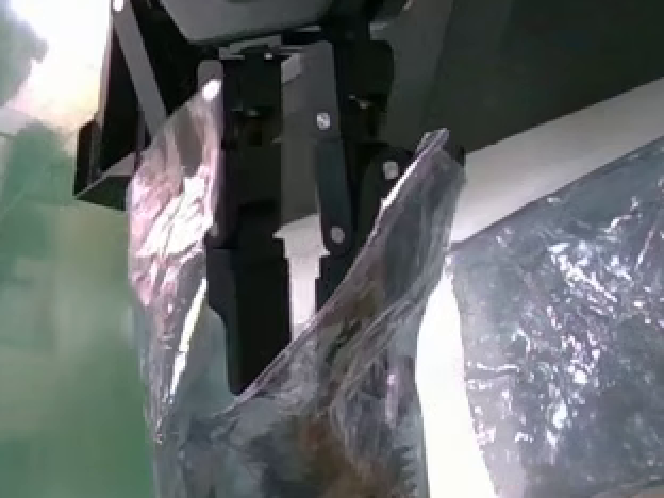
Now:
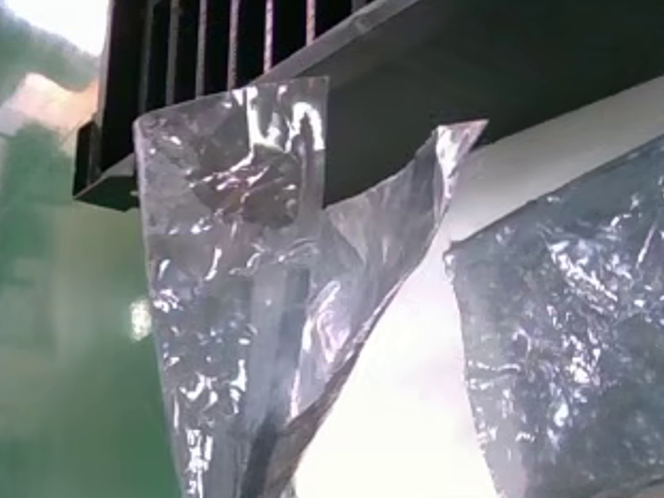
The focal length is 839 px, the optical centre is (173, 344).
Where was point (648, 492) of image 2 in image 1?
[646, 494]
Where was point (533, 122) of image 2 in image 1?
[533, 123]
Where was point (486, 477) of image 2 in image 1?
[484, 478]
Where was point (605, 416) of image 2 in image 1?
[604, 417]
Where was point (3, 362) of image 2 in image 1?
[3, 362]
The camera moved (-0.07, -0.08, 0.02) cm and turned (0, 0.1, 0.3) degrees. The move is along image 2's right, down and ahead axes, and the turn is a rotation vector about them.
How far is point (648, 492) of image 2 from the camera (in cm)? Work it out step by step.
Match in image 1: (646, 494)
Lens distortion: small
With the camera's turn undone = (646, 494) rotated by (0, -0.1, -0.3) degrees = (645, 491)
Parallax in x = 645 - 648 = -3 px, too small to triangulate
Estimated depth ≈ 38.8 cm
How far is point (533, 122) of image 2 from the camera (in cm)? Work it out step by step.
Match in image 1: (533, 123)
Lens distortion: small
With the camera's turn undone = (533, 123) rotated by (0, -0.1, -0.3) degrees = (530, 121)
Parallax in x = 530 - 533 = -3 px, too small to triangulate
Estimated depth ≈ 48.0 cm
